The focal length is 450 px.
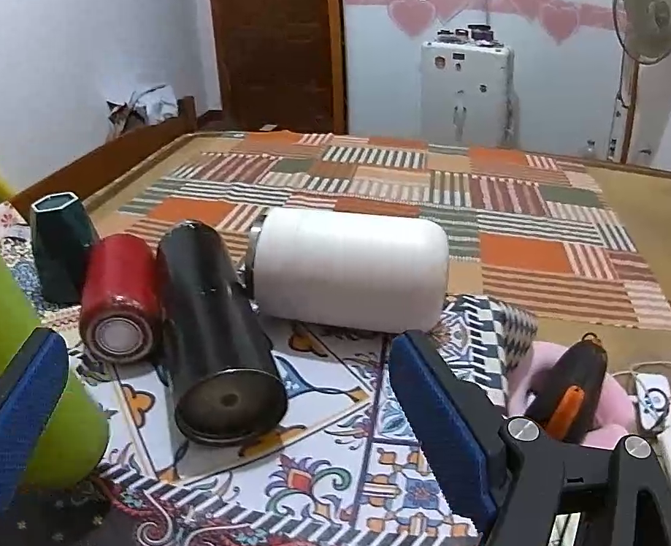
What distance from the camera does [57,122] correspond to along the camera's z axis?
59.27 inches

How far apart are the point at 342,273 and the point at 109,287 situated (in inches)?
6.26

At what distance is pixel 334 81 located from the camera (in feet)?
6.672

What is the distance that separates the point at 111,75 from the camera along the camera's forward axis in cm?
178.9

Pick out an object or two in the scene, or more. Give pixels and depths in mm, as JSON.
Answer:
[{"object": "black flask", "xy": [217, 340], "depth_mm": 235}, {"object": "dark green cup", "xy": [60, 245], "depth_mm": 336}, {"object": "patterned cloth", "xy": [312, 465], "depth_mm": 241}, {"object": "white bottle", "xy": [348, 267], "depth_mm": 297}, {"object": "red cup", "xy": [122, 297], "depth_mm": 275}]

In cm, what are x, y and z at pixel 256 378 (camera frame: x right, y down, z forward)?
(-3.9, 5.6, 23.0)

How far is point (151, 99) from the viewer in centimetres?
182.6

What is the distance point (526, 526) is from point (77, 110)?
2.042 m

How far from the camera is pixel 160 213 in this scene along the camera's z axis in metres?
0.931

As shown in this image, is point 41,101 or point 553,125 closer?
point 41,101

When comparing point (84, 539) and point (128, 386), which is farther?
point (128, 386)

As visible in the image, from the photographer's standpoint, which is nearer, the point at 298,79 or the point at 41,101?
the point at 41,101

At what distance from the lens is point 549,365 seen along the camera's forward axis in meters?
0.491

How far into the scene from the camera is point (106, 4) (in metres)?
1.642

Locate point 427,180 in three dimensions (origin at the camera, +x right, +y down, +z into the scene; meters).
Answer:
(0.232, -0.220, 1.084)

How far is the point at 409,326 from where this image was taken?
1.020 ft

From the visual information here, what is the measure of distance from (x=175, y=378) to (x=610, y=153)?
2232mm

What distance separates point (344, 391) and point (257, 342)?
0.078 m
